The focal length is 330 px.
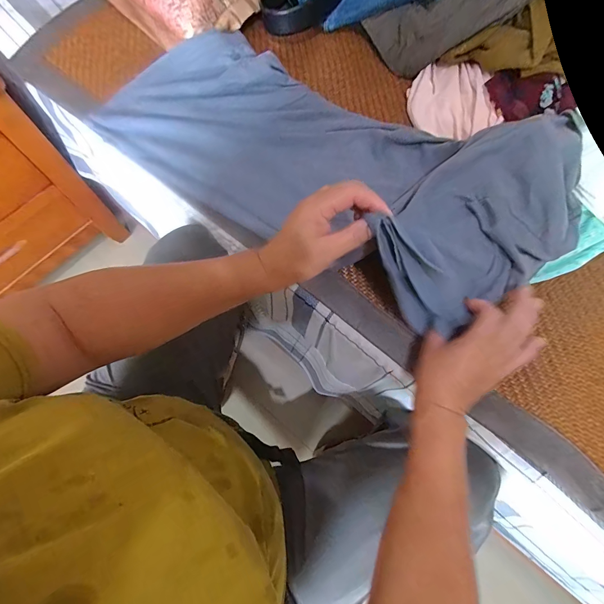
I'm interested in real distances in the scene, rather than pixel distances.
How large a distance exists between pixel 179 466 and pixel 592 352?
0.464 m

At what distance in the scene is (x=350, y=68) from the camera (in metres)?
0.542

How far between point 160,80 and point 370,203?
42.4 cm

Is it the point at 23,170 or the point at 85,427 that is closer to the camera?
the point at 85,427

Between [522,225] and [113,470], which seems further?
[522,225]

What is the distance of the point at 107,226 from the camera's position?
0.907 m

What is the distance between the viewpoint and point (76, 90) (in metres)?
0.530

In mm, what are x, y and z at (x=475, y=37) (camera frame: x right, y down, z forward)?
(241, -367, 463)

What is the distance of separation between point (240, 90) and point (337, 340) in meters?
0.396

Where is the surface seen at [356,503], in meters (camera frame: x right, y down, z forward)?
(0.067, 0.249, 0.414)

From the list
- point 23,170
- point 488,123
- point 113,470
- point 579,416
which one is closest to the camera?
point 113,470

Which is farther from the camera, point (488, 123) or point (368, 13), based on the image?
point (368, 13)

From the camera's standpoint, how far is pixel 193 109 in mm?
489

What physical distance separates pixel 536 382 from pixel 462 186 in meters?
0.245

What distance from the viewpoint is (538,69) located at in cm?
45.3

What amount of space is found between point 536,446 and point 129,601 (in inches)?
15.34

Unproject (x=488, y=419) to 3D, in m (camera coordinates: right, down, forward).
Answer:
(0.209, 0.132, 0.372)

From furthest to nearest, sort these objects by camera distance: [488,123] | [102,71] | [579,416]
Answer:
[102,71] > [488,123] > [579,416]

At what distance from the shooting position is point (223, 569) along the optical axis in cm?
21.3

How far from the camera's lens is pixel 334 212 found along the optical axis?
30.1cm

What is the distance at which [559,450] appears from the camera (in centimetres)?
35.8

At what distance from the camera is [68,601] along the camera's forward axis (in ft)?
0.532

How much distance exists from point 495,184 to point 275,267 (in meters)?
0.290
